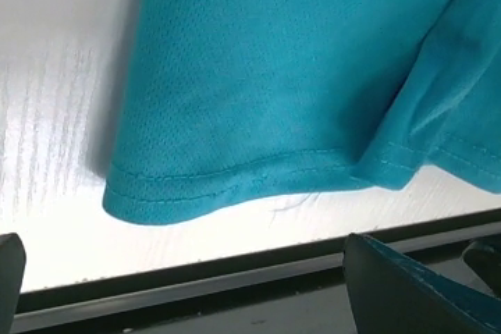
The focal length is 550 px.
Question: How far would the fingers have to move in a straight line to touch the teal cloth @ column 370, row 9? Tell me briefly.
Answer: I'd put it at 3.6 in.

